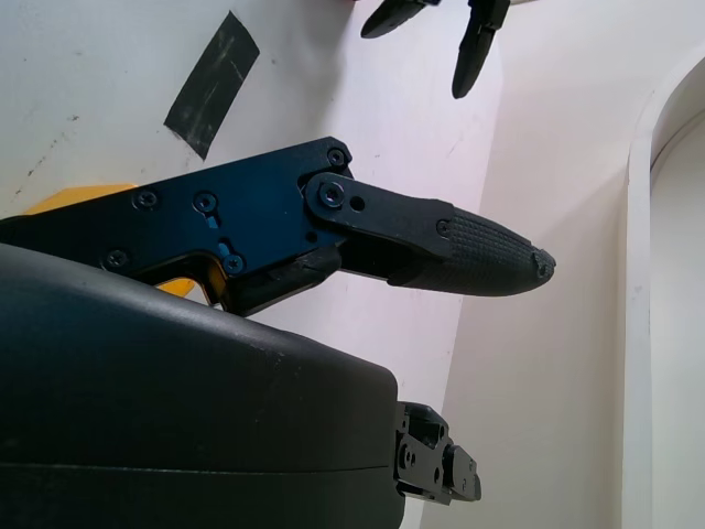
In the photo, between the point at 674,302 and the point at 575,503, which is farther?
the point at 674,302

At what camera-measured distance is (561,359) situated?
77.1cm

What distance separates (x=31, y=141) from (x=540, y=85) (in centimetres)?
111.3

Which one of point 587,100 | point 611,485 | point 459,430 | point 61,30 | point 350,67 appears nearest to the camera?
point 61,30

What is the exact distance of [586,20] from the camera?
1.068 meters

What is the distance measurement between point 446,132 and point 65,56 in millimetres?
501

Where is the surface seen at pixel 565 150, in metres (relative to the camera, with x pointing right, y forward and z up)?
(0.444, 0.939, 0.251)

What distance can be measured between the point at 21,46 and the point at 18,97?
0.018 m

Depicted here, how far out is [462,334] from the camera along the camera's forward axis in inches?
33.50

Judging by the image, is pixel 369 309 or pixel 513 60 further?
pixel 513 60

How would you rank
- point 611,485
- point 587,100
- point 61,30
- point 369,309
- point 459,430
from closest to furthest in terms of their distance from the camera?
point 61,30
point 369,309
point 611,485
point 459,430
point 587,100

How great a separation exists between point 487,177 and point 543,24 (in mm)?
489

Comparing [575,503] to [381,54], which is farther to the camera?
[575,503]

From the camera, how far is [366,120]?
0.395 meters

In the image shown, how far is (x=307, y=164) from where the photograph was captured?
0.093 metres

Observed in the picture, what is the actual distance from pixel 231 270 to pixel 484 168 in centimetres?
78.9

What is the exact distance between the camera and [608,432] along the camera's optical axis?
0.702 m

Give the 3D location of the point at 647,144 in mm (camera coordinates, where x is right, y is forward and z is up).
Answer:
(519, 782, 220)

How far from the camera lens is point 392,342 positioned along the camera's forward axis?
49.2 centimetres

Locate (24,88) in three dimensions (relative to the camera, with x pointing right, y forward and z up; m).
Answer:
(-0.121, 0.155, 0.064)

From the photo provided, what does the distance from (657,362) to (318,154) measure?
2.873 ft

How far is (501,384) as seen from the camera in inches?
31.11

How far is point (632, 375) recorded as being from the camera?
26.19 inches
